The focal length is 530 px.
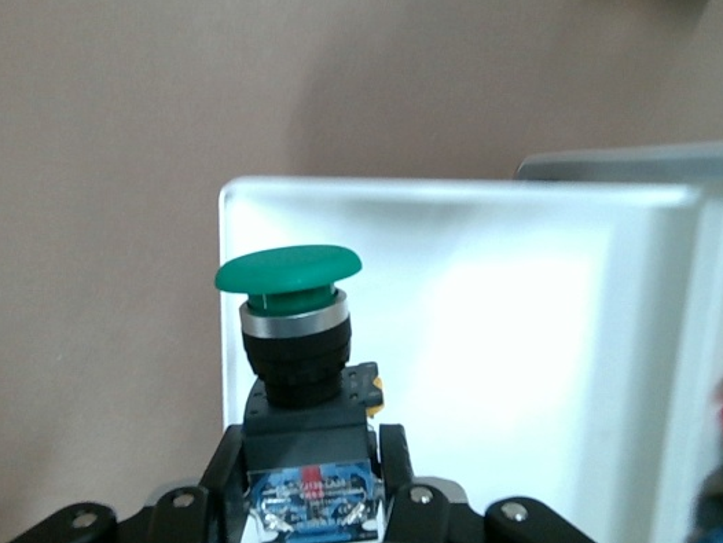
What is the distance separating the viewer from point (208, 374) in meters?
0.322

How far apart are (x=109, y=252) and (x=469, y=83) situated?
0.750 feet

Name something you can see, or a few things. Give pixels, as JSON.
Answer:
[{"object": "drawer floor", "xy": [498, 338]}]

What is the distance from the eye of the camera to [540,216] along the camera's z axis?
0.886ft

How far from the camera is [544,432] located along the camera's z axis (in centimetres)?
30.2

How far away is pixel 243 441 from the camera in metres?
0.138

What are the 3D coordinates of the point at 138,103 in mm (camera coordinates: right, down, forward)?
(-121, -91, 282)

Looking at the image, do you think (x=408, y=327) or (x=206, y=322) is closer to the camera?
(x=408, y=327)

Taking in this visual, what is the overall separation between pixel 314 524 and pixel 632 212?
22.6 cm

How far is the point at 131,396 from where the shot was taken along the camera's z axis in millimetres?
317

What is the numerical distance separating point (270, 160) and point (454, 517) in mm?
228

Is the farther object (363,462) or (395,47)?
(395,47)

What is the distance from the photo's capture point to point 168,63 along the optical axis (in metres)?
0.280

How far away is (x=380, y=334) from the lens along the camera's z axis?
0.276 m

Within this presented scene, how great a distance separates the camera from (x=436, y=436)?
0.294 m

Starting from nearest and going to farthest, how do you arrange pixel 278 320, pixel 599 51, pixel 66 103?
pixel 278 320, pixel 66 103, pixel 599 51

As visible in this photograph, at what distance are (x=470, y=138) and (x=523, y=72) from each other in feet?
0.160

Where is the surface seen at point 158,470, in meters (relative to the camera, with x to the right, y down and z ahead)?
(-0.126, 0.124, 0.330)
